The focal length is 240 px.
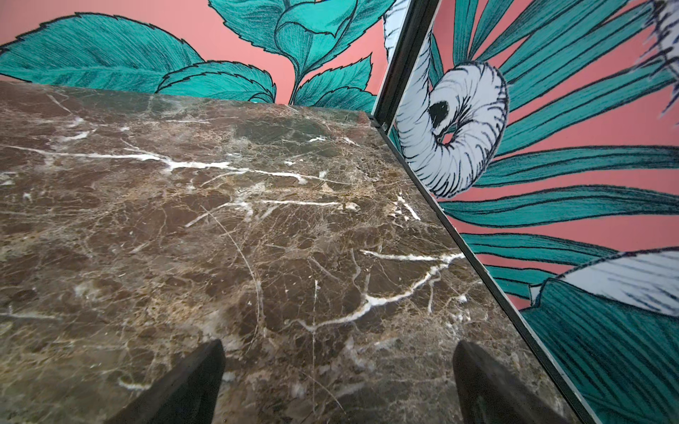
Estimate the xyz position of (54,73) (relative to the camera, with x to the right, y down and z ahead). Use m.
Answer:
(-0.364, -0.177, 0.308)

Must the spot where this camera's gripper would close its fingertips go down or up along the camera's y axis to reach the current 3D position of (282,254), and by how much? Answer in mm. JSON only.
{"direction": "up", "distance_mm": 22}

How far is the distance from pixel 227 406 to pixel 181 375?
0.09 metres

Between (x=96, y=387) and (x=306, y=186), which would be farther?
(x=306, y=186)

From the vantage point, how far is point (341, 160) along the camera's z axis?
0.32 m

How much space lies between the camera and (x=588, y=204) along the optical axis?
0.22 m

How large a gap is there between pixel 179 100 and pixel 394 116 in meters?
0.36

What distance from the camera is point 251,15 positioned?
33.0cm

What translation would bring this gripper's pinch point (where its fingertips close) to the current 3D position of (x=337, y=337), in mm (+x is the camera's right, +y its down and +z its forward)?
(2, 31, 80)

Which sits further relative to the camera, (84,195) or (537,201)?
(537,201)

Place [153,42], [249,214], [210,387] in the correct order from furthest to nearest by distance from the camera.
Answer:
[153,42], [249,214], [210,387]

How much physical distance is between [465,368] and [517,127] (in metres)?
0.29

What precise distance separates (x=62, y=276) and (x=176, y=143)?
0.519 feet

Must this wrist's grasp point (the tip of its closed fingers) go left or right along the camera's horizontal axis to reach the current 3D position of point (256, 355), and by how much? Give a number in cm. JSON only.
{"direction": "left", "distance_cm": 5.2}

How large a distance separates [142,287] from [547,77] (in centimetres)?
39.8

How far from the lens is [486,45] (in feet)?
0.97

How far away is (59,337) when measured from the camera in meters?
0.14

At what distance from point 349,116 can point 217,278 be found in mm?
323

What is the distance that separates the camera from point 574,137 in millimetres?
224

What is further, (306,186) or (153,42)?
(153,42)

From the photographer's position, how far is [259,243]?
0.21 meters

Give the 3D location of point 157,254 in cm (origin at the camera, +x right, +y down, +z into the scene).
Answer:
(-13.8, 2.5, 18.3)

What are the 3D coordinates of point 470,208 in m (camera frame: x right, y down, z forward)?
(0.186, -0.015, 0.332)

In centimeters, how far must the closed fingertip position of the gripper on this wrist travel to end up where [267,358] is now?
8.4

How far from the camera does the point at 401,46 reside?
0.40 meters

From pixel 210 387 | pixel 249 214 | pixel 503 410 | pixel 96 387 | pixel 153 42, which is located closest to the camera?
pixel 503 410

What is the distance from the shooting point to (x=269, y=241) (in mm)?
213
